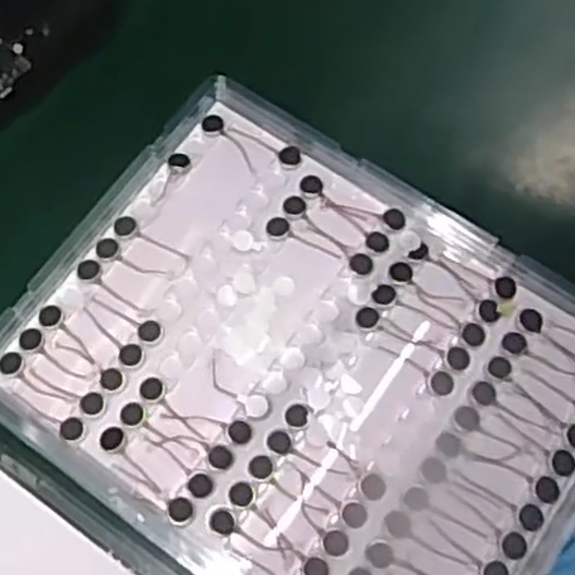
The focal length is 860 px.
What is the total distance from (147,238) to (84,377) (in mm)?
63

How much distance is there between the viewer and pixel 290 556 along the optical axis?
1.006 ft

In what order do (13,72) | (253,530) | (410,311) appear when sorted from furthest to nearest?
(13,72) > (410,311) > (253,530)

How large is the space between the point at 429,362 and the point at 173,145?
0.14 metres

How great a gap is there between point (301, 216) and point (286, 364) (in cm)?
6.4

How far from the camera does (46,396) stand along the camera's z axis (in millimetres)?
323

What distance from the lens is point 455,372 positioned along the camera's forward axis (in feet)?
1.10

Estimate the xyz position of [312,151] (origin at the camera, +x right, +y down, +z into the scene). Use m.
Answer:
(0.010, -0.058, 0.368)

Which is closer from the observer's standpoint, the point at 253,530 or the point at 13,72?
the point at 253,530

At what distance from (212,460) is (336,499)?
4.7 cm

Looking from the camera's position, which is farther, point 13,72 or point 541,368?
point 13,72

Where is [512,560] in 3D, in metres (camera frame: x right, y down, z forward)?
(0.079, 0.096, 0.310)

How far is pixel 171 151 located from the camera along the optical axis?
0.37 m

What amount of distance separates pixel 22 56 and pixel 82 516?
21.8 centimetres

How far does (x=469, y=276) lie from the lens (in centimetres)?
35.0

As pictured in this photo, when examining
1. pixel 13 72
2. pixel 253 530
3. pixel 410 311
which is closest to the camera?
pixel 253 530

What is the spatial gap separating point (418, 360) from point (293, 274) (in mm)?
59

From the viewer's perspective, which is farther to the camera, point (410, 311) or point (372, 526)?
point (410, 311)

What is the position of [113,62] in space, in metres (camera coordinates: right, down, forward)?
(-0.085, -0.110, 0.416)

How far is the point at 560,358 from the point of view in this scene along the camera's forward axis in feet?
1.11

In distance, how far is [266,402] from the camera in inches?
12.81

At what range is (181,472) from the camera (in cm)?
31.5

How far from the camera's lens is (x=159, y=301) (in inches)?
13.40
